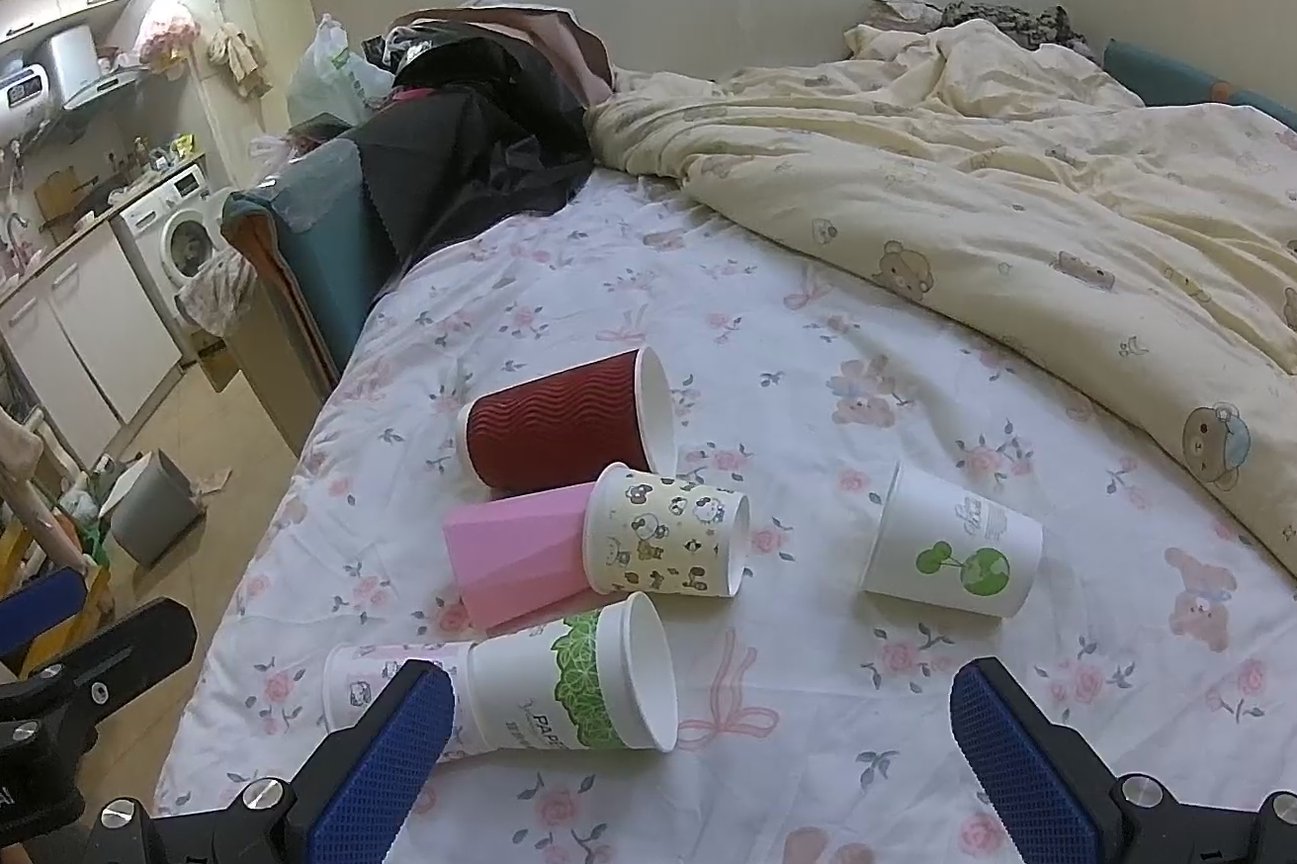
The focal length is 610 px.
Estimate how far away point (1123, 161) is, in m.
0.557
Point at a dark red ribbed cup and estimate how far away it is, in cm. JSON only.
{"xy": [558, 429], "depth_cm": 34.3}
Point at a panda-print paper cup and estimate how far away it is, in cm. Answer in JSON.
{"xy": [651, 532], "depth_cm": 28.8}
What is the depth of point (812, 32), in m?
1.181
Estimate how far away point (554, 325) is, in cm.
53.6
